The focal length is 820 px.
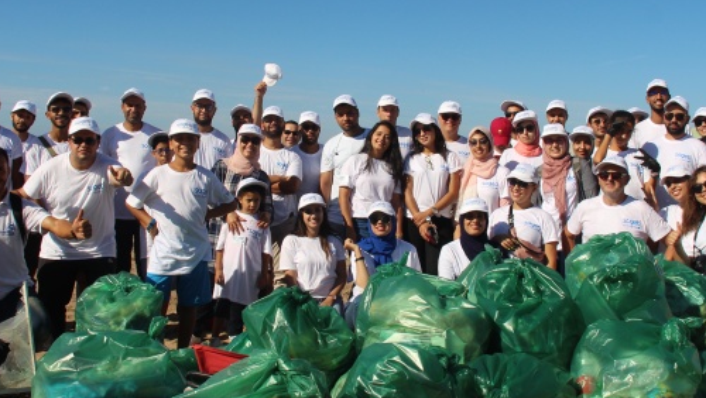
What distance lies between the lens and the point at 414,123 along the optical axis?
645cm

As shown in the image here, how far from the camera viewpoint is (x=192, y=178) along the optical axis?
5.43m

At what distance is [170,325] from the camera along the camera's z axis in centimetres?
668

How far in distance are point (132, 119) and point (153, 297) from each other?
2.48 metres

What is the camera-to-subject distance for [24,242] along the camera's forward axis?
5.00 m

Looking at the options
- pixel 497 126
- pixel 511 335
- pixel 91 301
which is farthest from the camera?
pixel 497 126

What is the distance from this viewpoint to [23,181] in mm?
6386

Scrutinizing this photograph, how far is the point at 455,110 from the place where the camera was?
690 cm

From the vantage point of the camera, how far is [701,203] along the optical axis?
5.43 metres

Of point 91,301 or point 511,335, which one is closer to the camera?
point 511,335

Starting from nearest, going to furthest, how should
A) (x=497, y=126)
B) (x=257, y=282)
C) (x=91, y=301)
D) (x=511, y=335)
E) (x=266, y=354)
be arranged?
(x=266, y=354)
(x=511, y=335)
(x=91, y=301)
(x=257, y=282)
(x=497, y=126)

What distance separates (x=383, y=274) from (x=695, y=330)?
65.1 inches

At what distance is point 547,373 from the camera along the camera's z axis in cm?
361

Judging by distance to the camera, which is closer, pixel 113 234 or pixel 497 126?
pixel 113 234

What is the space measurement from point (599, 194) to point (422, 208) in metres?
1.31

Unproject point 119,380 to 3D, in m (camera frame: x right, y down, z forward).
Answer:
(-0.99, 0.77, 3.48)

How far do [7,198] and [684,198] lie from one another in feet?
14.3

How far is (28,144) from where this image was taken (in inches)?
259

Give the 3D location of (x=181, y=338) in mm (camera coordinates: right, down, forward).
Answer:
(-1120, 908, 5383)

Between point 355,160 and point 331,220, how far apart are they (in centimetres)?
57

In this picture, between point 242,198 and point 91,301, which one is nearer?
point 91,301

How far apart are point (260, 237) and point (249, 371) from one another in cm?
276

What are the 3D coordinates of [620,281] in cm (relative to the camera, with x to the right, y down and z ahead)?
(135, 42, 413)
